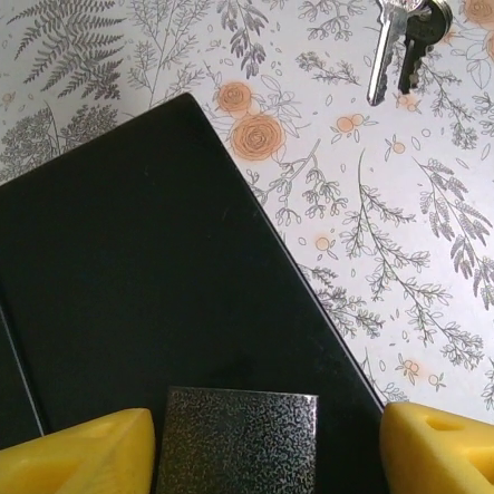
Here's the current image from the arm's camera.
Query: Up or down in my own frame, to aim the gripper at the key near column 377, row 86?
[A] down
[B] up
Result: [B]
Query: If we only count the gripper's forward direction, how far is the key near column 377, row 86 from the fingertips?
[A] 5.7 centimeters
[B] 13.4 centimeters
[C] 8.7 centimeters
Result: [A]
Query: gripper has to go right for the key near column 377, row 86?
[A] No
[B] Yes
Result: [B]
